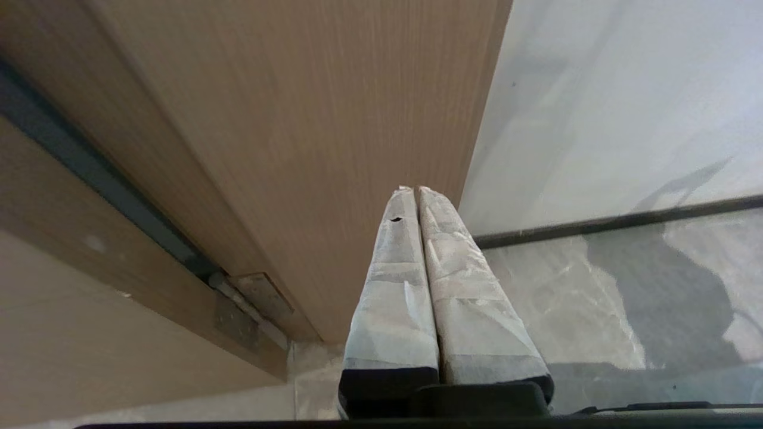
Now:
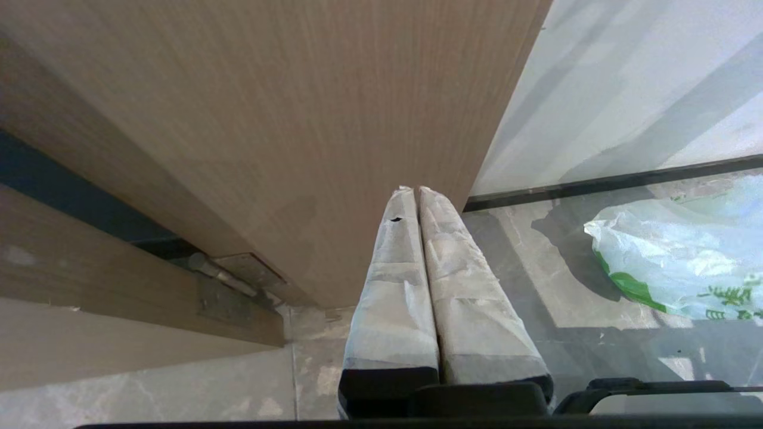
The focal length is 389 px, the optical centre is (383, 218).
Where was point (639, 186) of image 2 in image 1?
[623, 228]
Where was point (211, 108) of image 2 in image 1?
[256, 126]
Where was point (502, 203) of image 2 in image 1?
[494, 244]
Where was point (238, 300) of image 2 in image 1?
[248, 325]
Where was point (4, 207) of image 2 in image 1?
[89, 205]
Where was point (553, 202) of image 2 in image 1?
[542, 244]
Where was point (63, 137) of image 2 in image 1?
[143, 150]
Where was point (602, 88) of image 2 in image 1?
[572, 135]
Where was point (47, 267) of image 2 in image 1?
[111, 256]
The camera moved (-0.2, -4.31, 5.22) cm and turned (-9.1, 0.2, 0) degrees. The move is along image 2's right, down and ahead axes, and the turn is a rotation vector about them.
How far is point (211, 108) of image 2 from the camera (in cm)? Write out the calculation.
In image 1: (256, 126)
Lens distortion: small
Without the rotation = (256, 126) rotated by (9.1, -0.2, 0) degrees = (248, 57)
Disparity in y = 57 − 108 = -51 px
Pixels from centre = 57 − 218 = -161 px
Depth = (focal length × move down − pixels from centre × move ahead) ÷ disparity = (389 × (-4.31) − (-161) × 5.22) ÷ (-51) = (-1676.59 − (-840.42)) ÷ (-51) = -836.17 ÷ (-51) = 16.4 cm
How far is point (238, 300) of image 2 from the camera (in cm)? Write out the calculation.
In image 1: (248, 325)
Lens distortion: small
Without the rotation = (248, 325) rotated by (9.1, -0.2, 0) degrees = (251, 261)
Disparity in y = 261 − 300 = -39 px
Pixels from centre = 261 − 218 = 43 px
Depth = (focal length × move down − pixels from centre × move ahead) ÷ disparity = (389 × (-4.31) − 43 × 5.22) ÷ (-39) = (-1676.59 − 224.46) ÷ (-39) = -1901.05 ÷ (-39) = 48.7 cm
